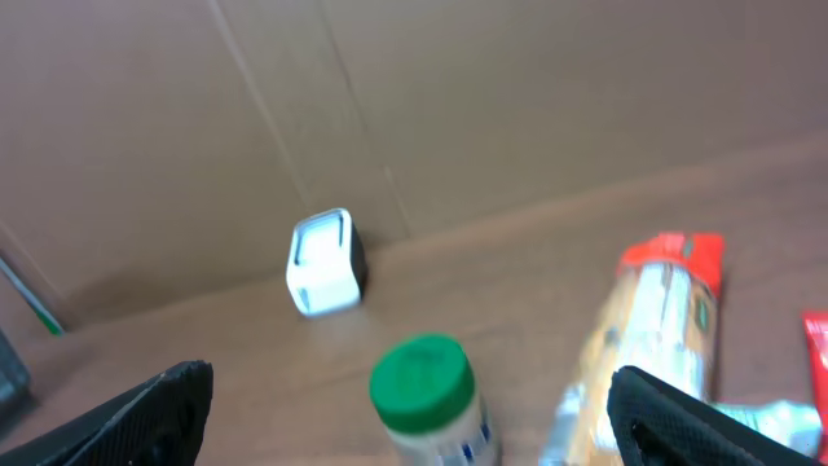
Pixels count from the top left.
### how far left-right is the jar at (427,400) relative to the hand
(in centimetres) Leave out the unit. Use signs: + is right.
0.9

### In the direction the gripper is pointing, how far off is the jar at (427,400) in centimetres? Leave out the unit.
10.5

### Compute the up-down displacement of the jar at (427,400) from the gripper's pointing axis in the end effector's frame. (in centimetres) Leave out the unit. Positive means down.
11.5

